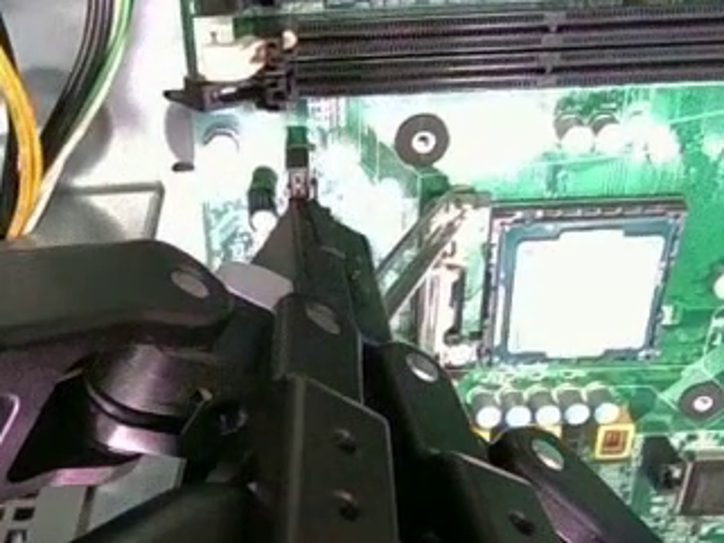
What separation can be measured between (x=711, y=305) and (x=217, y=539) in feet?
0.575

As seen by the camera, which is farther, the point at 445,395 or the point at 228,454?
the point at 445,395

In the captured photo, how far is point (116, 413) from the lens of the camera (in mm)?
110

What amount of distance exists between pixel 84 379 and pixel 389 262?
0.106m

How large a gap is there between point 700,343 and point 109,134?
152 millimetres

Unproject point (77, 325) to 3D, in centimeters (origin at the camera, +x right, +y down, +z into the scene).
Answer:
(-3.1, 0.6, 9.4)

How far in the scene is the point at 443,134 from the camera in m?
0.198

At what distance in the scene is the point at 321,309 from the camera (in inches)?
5.02

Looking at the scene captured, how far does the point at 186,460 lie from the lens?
0.111m

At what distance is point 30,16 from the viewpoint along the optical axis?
7.34 inches

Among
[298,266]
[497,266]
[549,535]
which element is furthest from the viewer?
[497,266]

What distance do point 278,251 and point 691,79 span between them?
0.096 metres

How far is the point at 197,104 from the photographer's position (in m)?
0.177

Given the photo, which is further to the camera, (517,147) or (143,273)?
(517,147)

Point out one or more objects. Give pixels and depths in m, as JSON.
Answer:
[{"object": "cpu", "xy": [585, 287], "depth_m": 0.214}]

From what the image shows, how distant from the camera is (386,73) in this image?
186 millimetres

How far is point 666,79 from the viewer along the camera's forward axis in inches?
7.56

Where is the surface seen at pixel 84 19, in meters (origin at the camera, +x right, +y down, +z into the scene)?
(-0.059, -0.054, 0.188)
